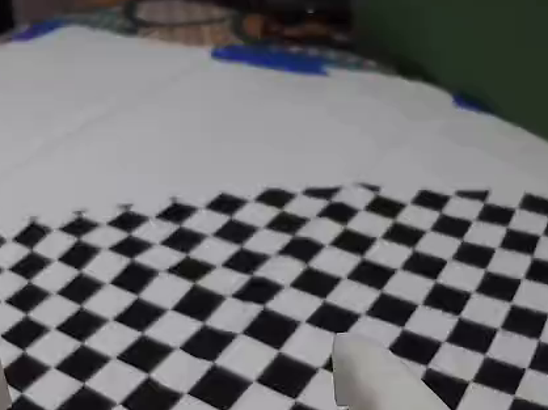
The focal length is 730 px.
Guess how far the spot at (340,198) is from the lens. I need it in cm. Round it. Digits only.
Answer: 41
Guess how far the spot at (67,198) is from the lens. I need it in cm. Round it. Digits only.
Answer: 42
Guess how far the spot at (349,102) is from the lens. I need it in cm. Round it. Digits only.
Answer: 53
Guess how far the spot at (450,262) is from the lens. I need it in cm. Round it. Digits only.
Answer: 35
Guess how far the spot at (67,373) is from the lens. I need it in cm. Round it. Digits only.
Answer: 29
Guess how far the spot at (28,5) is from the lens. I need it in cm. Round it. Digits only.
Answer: 131
